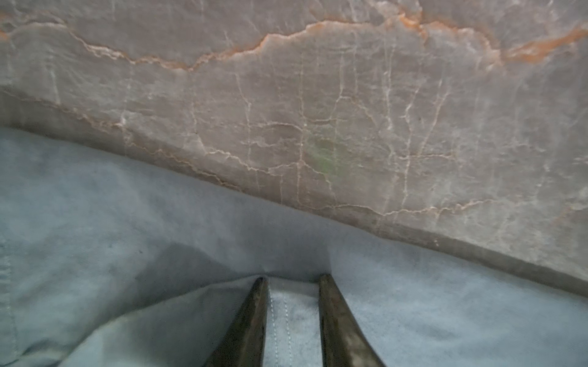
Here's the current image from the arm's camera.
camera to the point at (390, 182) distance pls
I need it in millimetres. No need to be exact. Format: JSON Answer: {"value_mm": 89}
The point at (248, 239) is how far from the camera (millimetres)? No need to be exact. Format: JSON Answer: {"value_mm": 88}
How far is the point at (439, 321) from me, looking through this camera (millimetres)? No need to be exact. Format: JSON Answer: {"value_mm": 92}
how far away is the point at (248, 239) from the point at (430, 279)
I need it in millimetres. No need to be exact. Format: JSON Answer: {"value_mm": 81}
